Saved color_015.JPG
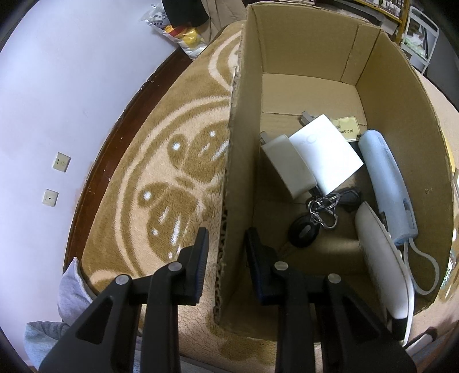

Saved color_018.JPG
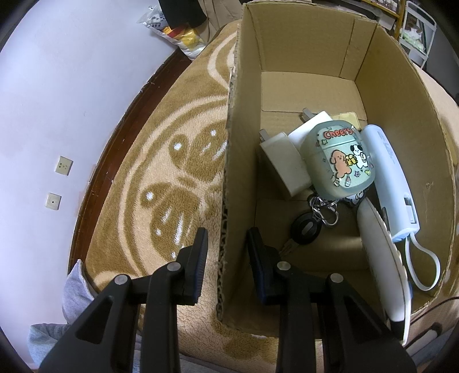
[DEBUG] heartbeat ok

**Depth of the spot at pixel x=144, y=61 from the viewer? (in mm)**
733 mm

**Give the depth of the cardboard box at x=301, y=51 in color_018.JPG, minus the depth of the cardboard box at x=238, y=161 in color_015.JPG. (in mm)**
56 mm

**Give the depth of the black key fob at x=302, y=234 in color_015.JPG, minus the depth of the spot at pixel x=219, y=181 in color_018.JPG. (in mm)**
-48 mm

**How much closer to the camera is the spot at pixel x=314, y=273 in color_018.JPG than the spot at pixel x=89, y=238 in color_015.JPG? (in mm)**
97 mm

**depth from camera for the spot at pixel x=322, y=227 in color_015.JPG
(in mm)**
146 mm

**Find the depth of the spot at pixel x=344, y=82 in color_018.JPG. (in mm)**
161 mm

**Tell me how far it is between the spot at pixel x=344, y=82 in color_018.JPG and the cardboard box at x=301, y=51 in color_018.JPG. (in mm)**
70 mm

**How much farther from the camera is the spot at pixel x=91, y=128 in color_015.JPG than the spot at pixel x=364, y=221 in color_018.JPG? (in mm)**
565 mm

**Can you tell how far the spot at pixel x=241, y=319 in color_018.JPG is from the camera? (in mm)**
66 mm

